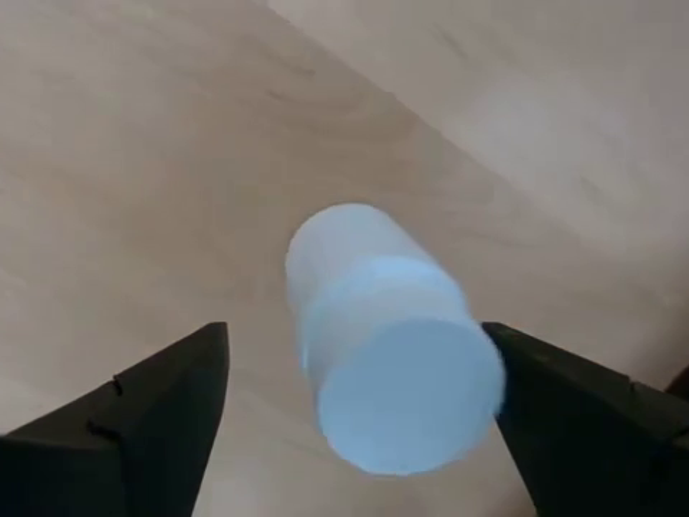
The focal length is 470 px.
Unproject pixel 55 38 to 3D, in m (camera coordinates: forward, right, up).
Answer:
(0.115, -0.076, 0.058)

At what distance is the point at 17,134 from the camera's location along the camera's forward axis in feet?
0.395

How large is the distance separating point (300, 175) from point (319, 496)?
12.6cm

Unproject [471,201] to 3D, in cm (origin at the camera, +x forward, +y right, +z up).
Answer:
(15.1, 4.0, 1.8)

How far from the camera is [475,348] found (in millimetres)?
87

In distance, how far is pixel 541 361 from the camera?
0.277 feet

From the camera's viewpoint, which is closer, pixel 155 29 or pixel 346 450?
pixel 346 450

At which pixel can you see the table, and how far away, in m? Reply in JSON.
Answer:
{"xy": [61, 158], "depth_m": 0.124}

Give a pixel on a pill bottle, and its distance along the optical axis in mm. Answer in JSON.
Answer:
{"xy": [391, 352], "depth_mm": 84}

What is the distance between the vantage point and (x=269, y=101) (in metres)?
0.130

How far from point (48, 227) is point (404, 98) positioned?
112mm

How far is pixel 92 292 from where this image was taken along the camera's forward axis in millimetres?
138

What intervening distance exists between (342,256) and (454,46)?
2.85 inches

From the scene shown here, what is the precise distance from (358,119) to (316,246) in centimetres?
4.1

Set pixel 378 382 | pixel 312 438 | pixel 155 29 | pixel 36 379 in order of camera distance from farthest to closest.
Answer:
pixel 312 438
pixel 36 379
pixel 155 29
pixel 378 382

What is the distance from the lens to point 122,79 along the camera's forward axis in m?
0.121

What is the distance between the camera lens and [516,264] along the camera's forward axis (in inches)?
6.34

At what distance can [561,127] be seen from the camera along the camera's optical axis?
0.148 m

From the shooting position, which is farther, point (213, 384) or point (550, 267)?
point (550, 267)
